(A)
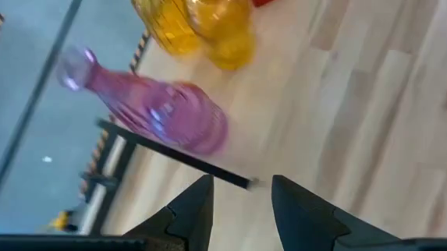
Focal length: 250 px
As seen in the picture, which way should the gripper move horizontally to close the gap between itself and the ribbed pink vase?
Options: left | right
left
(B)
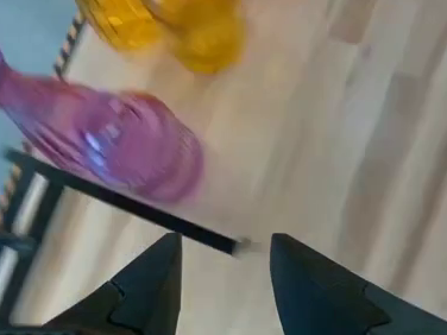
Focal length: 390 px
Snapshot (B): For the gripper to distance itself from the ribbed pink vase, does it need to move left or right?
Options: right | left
right
